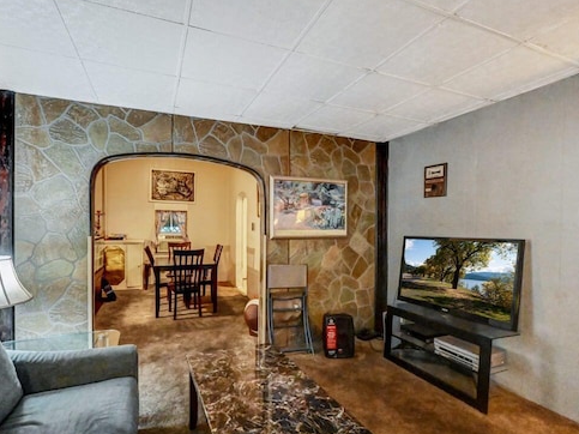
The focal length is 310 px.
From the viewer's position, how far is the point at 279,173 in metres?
3.64

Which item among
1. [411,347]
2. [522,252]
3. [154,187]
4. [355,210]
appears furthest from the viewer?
[154,187]

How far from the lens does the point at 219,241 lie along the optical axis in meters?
7.38

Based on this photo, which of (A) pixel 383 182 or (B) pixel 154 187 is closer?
(A) pixel 383 182

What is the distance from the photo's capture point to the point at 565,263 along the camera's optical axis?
7.83 feet

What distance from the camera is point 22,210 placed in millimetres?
2630

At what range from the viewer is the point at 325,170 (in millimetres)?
3857

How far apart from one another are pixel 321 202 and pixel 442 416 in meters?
2.36

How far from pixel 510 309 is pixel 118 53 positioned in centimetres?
343

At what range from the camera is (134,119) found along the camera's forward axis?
3.01 m

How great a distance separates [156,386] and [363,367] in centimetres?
197

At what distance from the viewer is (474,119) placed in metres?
3.06

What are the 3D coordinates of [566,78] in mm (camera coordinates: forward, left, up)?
(2408, -2056, 1026)

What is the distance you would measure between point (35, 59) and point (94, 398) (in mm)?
2200

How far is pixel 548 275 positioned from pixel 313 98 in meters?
2.37

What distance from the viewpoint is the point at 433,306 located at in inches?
121

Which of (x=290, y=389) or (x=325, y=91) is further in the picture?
(x=325, y=91)

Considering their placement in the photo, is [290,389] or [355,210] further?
[355,210]

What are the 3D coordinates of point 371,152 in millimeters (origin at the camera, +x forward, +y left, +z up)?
(4126, -1059, 832)

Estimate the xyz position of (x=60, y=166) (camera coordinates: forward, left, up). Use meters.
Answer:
(2.75, 2.06, 0.46)

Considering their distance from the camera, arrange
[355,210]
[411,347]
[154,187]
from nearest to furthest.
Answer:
[411,347], [355,210], [154,187]

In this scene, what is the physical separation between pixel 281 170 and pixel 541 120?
7.79 ft

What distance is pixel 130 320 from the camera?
14.4 feet
